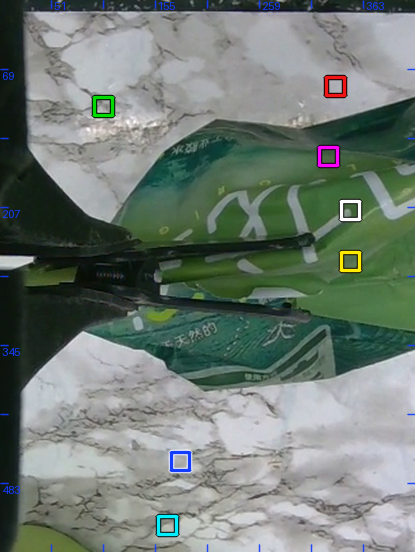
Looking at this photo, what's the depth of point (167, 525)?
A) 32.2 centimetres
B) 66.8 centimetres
A
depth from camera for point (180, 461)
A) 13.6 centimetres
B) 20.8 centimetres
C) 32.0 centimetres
C
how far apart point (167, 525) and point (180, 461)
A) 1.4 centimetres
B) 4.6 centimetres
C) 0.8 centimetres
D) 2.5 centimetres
B
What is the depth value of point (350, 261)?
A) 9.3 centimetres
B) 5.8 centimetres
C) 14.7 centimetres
C
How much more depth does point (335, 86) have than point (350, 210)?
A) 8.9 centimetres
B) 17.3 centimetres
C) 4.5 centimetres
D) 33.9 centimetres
B
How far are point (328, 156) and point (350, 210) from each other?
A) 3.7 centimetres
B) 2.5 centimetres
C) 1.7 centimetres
A
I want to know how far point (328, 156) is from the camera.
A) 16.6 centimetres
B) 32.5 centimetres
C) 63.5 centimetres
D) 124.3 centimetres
A
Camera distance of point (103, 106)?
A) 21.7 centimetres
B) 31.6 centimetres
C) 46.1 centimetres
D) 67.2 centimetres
B
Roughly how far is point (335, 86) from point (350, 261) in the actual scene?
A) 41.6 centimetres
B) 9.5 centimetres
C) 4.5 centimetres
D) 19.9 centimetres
D
